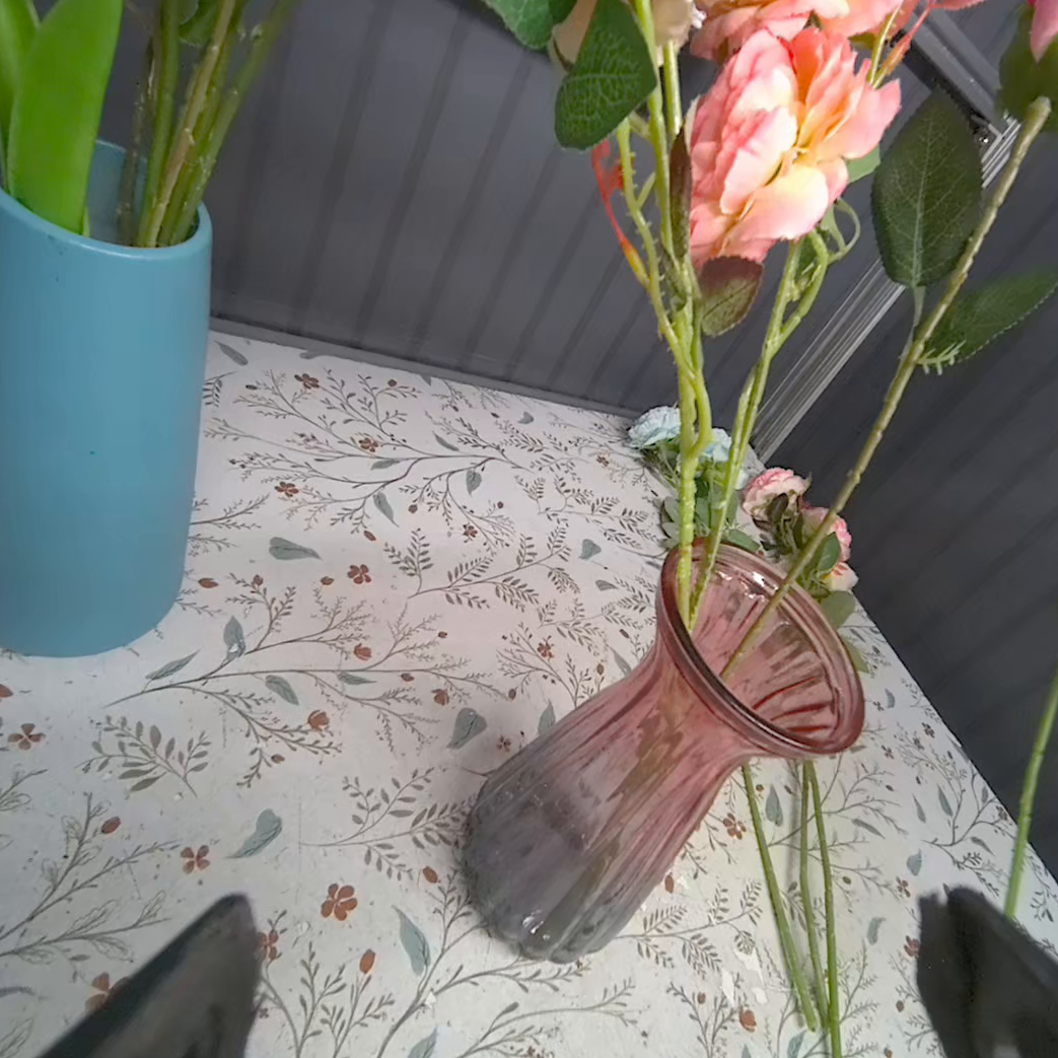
After turning the image a quarter turn clockwise, would the blue vase at (76, 343) sit above or below the pink rose at (792, 111)?
Above
Leaving out the nearer of the pink rose at (792, 111) and the pink vase at (589, 812) to the camera, is the pink rose at (792, 111) the one left?
No
If a wiper moved leftward across the whole photo, which would it pass later, the pink rose at (792, 111) or the blue vase at (76, 343)?
The blue vase
Using a camera frame where z increases straight out from the lens, is the z value of the pink rose at (792, 111) larger than that of the pink vase at (589, 812)?
No
